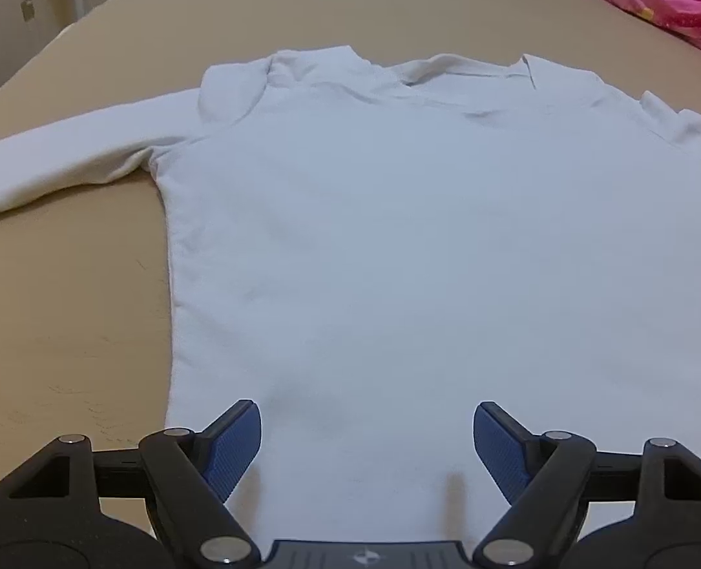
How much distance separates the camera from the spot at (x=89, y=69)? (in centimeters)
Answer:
49.4
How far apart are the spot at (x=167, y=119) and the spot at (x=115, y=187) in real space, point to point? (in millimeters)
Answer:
84
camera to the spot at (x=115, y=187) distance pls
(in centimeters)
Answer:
31.6
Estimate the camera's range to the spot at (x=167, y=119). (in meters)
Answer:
0.364
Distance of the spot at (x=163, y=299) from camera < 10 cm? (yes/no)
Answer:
No
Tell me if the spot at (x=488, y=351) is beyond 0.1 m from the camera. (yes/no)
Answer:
Yes
